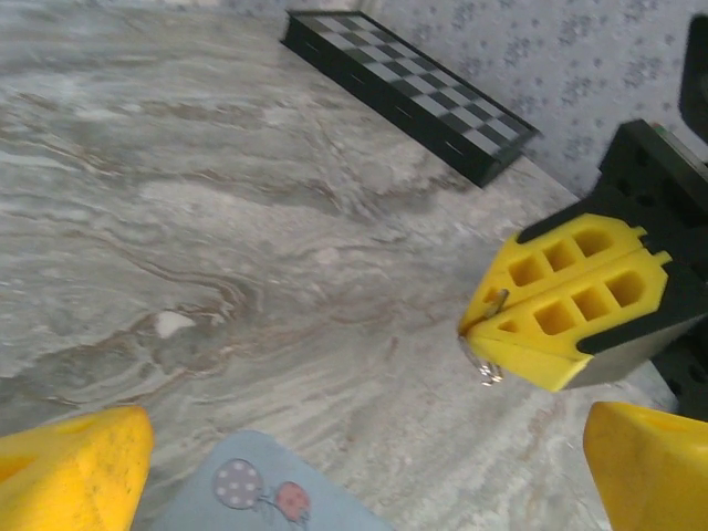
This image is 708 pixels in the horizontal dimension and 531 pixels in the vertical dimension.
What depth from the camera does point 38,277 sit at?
9.85 inches

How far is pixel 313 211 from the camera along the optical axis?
38.4 cm

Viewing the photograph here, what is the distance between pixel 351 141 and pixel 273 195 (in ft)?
0.506

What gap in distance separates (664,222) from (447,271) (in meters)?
0.259

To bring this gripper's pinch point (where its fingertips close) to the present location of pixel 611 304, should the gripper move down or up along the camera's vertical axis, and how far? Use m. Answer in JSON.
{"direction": "up", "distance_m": 0.023}

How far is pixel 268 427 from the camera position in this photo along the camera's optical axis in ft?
0.796

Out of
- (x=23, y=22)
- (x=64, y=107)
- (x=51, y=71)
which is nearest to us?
(x=64, y=107)

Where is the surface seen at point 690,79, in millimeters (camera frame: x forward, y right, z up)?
(121, 94, 53)

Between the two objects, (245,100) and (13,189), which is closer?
(13,189)

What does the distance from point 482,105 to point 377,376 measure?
1.563 feet

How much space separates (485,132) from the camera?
0.554 m

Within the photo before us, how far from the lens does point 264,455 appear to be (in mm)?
158

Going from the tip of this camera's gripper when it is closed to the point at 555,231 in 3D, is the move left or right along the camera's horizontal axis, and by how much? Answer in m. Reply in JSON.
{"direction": "right", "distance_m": 0.067}

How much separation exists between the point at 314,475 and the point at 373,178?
34.4 cm

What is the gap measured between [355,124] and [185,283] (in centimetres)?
32.2

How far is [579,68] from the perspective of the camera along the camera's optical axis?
65.1cm

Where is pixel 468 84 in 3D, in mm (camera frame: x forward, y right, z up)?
(658, 166, 277)

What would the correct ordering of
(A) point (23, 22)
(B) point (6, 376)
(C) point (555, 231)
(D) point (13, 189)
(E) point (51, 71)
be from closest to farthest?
(C) point (555, 231), (B) point (6, 376), (D) point (13, 189), (E) point (51, 71), (A) point (23, 22)

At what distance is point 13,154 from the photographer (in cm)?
30.3

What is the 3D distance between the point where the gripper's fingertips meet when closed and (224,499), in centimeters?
8.0

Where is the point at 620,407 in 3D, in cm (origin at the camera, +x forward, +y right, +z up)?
(8.4, 5.1, -2.8)

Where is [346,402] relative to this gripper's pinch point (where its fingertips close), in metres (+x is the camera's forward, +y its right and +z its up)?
(0.179, -0.009, -0.050)

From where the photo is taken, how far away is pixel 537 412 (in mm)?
324

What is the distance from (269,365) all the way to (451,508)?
136 mm

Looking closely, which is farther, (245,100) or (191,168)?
(245,100)

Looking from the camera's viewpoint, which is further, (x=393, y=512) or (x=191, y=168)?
(x=191, y=168)

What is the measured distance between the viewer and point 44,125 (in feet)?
1.090
